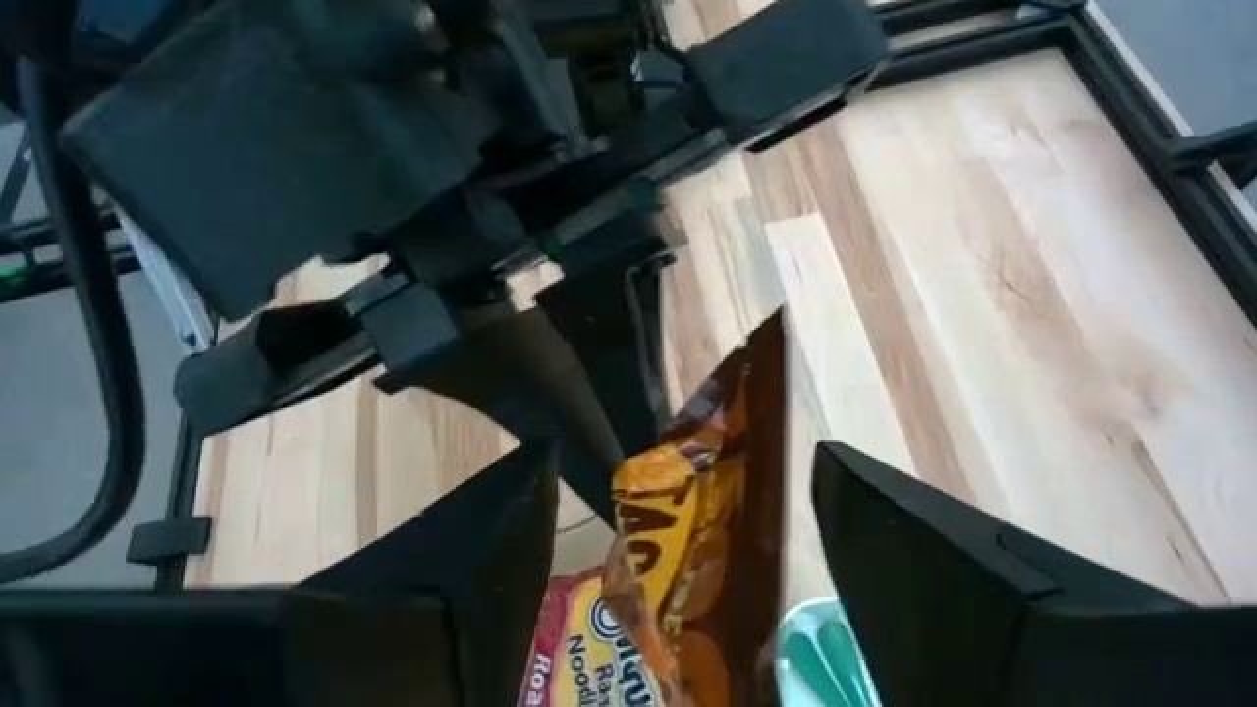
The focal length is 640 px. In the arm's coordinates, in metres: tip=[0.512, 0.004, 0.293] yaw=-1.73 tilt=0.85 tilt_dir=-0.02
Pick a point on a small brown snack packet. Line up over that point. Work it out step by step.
Small brown snack packet: at (664, 552)
Going straight down, the gripper lands at: (701, 509)
Gap right in the image ≈ -0.008 m
Gap up in the image ≈ -0.007 m
Image right, in the arm's axes = (cos(yaw), sin(yaw)) = (cos(-1.73), sin(-1.73)) = (-0.159, -0.987)
Image up, in the arm's axes = (-sin(yaw), cos(yaw)) = (0.987, -0.159)
Move = gap right · image right + gap up · image up = -0.008 · (-0.159, -0.987) + (-0.007) · (0.987, -0.159) = (-0.006, 0.009) m
Goal = tip + move = (0.512, 0.004) + (-0.006, 0.009) = (0.506, 0.013) m
Length of the move = √((-0.006)² + 0.009²) = 0.011 m
Lined up to begin with (within 0.02 m)? 0.011 < 0.02, so yes
